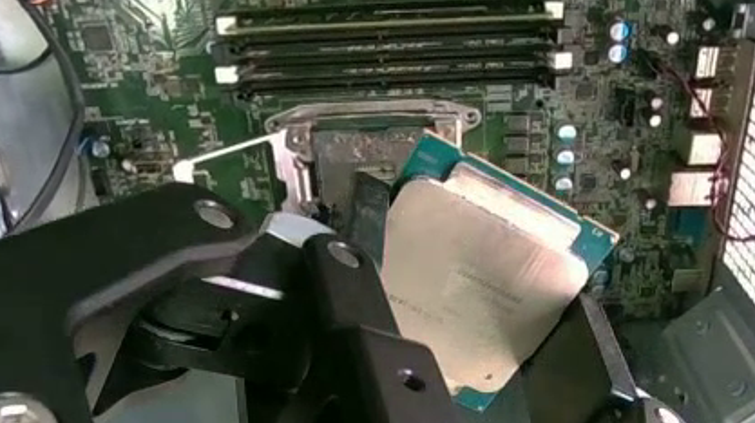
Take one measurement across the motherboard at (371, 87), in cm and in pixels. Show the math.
Physical span ≈ 28.6 cm
Endpoints: (74, 62), (695, 115)
Span in the image = √((695 − 74)² + (115 − 62)²) = 623 px
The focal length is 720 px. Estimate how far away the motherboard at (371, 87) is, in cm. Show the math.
Depth = focal length × physical span ÷ span in the image = 720 × 28.6 ÷ 623 = 33.1 cm
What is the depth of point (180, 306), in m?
0.099
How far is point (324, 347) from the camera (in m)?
0.092
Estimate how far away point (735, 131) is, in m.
0.312
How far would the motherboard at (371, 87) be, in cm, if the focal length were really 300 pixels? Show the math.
Depth = focal length × physical span ÷ span in the image = 300 × 28.6 ÷ 623 = 13.8 cm
